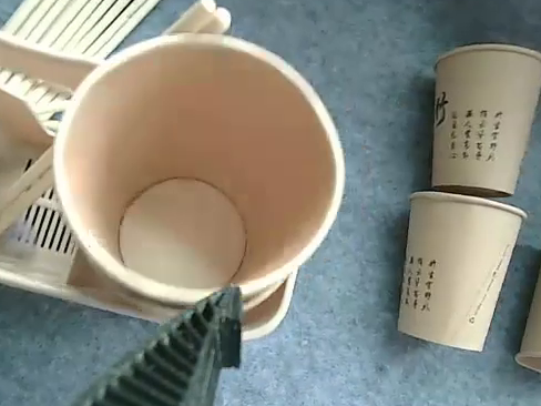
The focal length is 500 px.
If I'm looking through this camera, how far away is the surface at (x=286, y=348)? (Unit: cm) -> 33.1
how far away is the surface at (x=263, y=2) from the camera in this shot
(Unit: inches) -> 14.9
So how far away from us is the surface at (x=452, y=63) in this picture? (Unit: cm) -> 34.1
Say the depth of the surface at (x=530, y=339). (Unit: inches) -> 13.2
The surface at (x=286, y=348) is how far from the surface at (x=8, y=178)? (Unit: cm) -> 20.0
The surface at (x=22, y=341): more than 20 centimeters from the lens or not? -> Yes.
